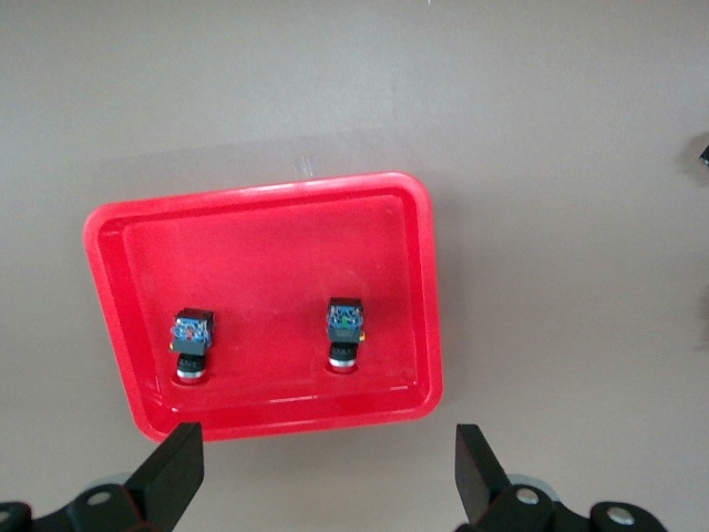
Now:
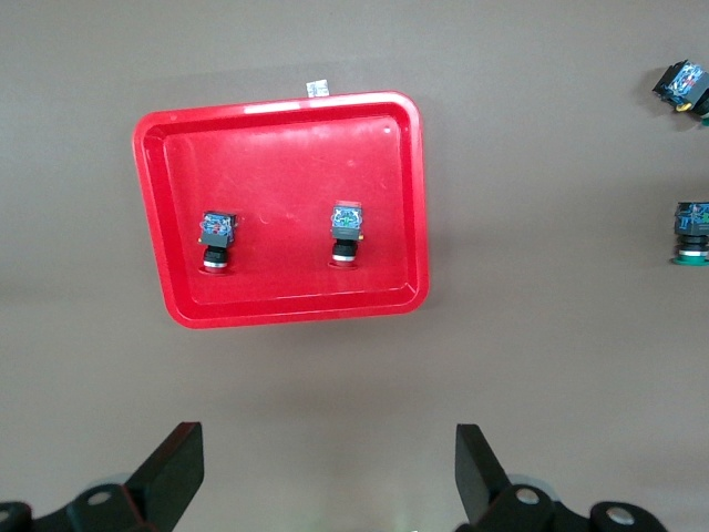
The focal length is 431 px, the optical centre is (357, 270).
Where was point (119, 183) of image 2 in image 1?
[72, 280]
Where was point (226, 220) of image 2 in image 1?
[202, 323]
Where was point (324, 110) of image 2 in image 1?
[314, 195]
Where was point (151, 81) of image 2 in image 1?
[104, 162]
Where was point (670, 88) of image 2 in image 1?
out of view
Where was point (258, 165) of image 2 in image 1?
[238, 256]
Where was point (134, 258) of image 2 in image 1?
[96, 364]
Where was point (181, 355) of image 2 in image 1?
hidden
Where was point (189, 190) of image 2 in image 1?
[157, 285]
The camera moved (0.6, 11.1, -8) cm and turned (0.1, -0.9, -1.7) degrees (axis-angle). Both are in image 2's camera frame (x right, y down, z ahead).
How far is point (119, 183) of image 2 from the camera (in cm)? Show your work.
Same point in image 1: (72, 280)
Lens distortion: small
With the camera's turn undone = (72, 280) rotated by (-0.1, 0.9, 1.7) degrees = (81, 272)
Shift in y = 272 − 183 = 89 px
Pixels from centre = 272 − 270 = 2 px
Depth = (focal length × move down − pixels from centre × move ahead) / shift = (431 × 11.1 − 2 × (-8)) / 89 = (4784.1 − (-16)) / 89 = 4800.1 / 89 = 53.9 cm
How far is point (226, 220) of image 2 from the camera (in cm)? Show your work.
Same point in image 1: (202, 323)
Lens distortion: small
With the camera's turn undone = (202, 323) rotated by (-0.1, 0.9, 1.7) degrees = (208, 319)
Shift in y = 319 − 220 = 99 px
Pixels from centre = 319 − 270 = 49 px
Depth = (focal length × move down − pixels from centre × move ahead) / shift = (431 × 11.1 − 49 × (-8)) / 99 = (4784.1 − (-392)) / 99 = 5176.1 / 99 = 52.3 cm
